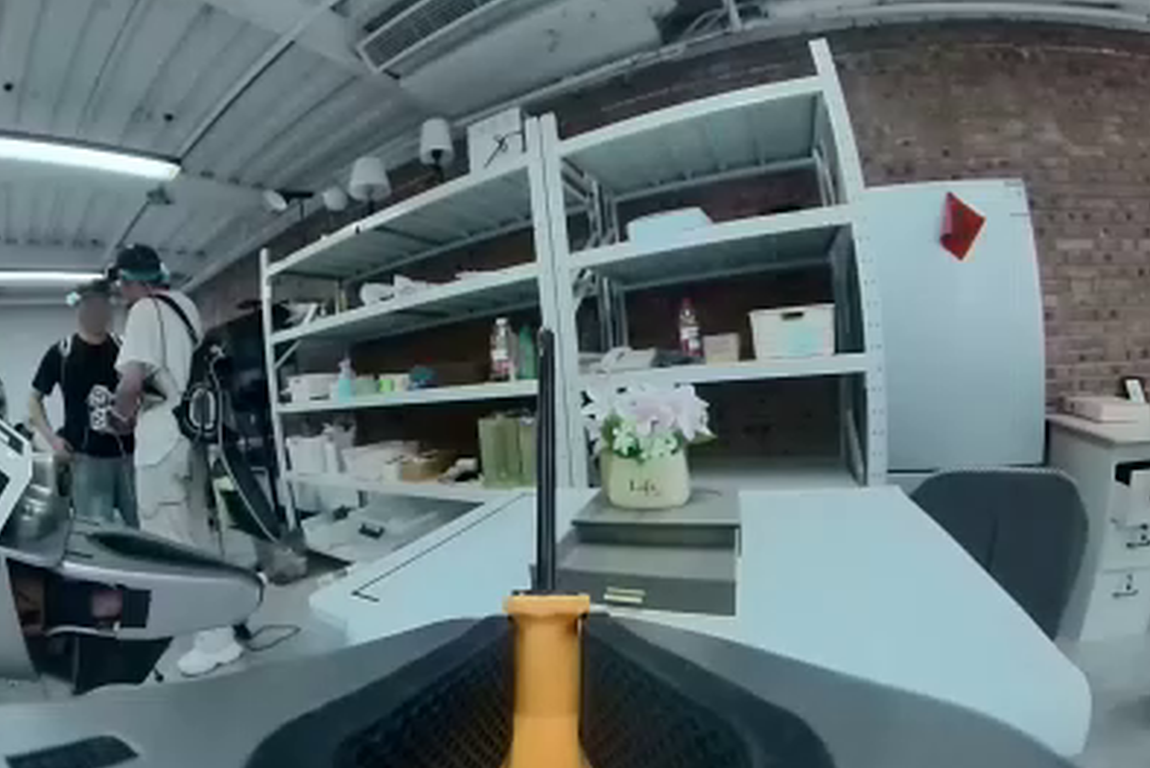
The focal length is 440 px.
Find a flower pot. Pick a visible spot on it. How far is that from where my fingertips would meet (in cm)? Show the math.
Where the fingertips would meet: pixel (520, 608), depth ≈ 10.7 cm
Flower pot: pixel (631, 483), depth ≈ 64.1 cm
Ahead = object depth − fingertip depth = 64.1 − 10.7 = 53.4 cm
Right of the fingertips ≈ 13.2 cm
Down from the fingertips ≈ 6.9 cm
Straight-line distance = √(ahead² + right² + down²) = √(53.4² + 13.2² + 6.9²) = 55.4 cm
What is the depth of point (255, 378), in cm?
290.0
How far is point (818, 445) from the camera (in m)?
1.68
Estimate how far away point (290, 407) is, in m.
2.31
